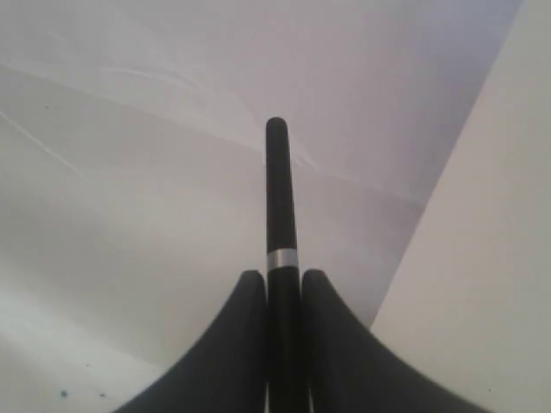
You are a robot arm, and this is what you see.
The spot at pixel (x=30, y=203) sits forty-three centimetres from the camera.
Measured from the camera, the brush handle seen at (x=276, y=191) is thirteen centimetres away.
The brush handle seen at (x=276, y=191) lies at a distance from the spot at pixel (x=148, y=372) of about forty-one centimetres.
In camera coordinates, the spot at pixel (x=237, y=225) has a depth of forty-four centimetres.
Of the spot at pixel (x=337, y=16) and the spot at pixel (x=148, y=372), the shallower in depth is the spot at pixel (x=337, y=16).
